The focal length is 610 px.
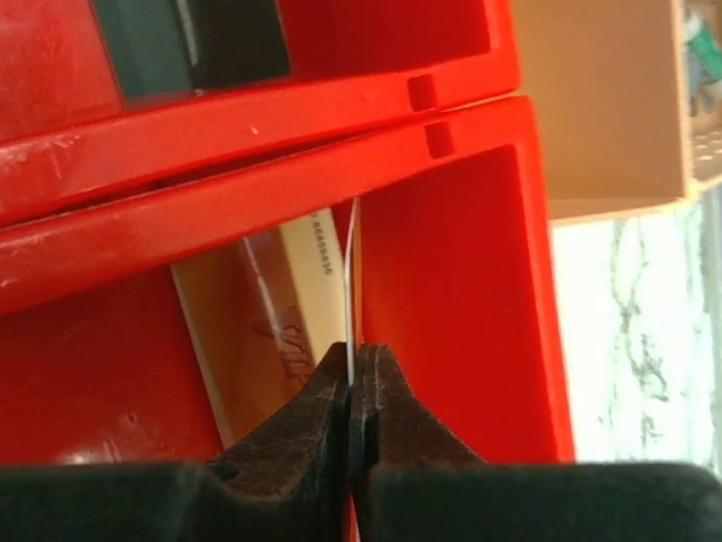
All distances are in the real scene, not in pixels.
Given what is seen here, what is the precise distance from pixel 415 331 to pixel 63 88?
114mm

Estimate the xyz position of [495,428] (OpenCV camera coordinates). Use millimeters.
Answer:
(39, 45, 173)

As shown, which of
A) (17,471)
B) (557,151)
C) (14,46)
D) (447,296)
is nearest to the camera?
(17,471)

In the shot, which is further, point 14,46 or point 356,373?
point 14,46

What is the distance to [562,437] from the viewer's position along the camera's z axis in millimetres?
161

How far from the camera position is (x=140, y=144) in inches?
3.54

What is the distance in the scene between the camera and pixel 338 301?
201mm

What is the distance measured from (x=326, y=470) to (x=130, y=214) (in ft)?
0.152

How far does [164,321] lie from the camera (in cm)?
16.9

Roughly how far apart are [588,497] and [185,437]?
0.159 meters

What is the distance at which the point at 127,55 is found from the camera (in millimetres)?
158

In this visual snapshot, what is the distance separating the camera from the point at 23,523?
0.105ft

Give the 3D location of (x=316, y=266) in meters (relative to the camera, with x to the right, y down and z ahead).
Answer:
(-0.014, -0.002, 0.196)

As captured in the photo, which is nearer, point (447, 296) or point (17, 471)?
point (17, 471)

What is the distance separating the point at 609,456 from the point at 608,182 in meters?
0.206

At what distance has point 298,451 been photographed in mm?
81

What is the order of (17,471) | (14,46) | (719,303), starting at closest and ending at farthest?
(17,471) → (14,46) → (719,303)

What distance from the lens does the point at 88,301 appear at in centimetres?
15.5

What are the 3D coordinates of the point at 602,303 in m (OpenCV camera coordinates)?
(0.132, 0.018, 0.325)

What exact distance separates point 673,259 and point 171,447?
1.091 ft

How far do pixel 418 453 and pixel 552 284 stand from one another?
85 millimetres

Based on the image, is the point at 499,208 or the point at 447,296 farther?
the point at 447,296

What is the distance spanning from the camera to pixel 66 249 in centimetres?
8.4
